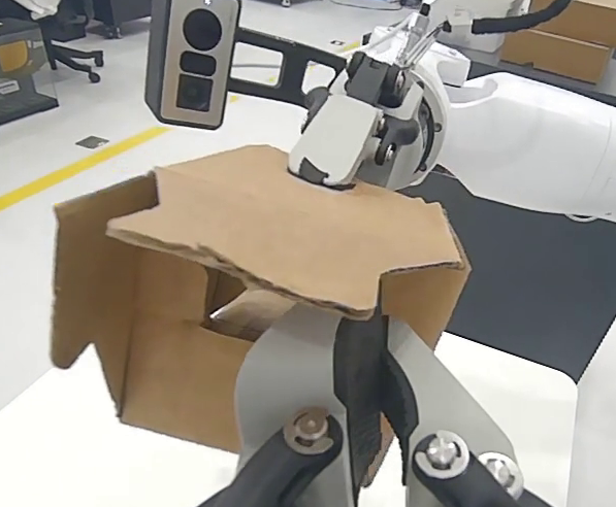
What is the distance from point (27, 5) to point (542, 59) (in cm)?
291.7

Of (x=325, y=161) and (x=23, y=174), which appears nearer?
(x=325, y=161)

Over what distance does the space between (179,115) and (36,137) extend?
2774mm

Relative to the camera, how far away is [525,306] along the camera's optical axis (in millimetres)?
1194

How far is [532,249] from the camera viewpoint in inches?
43.91

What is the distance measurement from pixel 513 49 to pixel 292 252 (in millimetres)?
1086

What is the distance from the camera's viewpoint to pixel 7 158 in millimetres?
2501

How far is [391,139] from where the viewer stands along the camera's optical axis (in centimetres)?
20.8

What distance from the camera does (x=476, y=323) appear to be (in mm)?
1277

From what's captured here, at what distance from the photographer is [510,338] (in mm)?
1255

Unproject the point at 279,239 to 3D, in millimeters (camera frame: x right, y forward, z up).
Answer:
(-7, 128, 3)

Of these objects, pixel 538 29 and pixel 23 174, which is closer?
pixel 538 29

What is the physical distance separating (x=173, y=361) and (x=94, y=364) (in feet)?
1.66

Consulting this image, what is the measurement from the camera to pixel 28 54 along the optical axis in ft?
9.56

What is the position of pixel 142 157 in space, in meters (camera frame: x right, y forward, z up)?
(-0.793, 2.588, 0.460)

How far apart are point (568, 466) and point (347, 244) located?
513 mm

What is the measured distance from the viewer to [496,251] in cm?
115.9

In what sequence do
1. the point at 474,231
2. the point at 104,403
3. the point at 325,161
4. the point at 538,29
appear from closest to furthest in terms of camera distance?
the point at 325,161, the point at 104,403, the point at 538,29, the point at 474,231

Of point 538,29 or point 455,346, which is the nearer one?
point 455,346

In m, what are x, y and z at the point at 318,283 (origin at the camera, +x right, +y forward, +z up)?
(0.002, 0.114, -0.007)

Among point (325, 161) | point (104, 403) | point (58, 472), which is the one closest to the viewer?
point (325, 161)

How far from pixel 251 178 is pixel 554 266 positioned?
1.12m

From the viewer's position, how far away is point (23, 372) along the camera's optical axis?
4.769 ft
